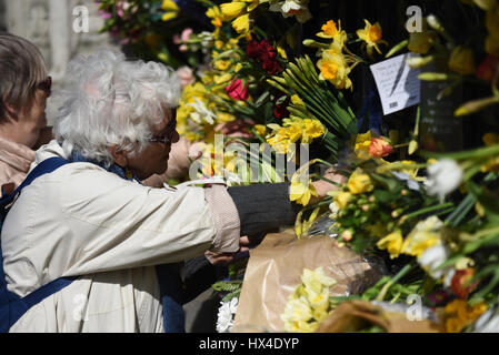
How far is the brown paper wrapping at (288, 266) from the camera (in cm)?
389.8
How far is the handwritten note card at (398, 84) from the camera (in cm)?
390.4
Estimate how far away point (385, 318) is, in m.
3.728
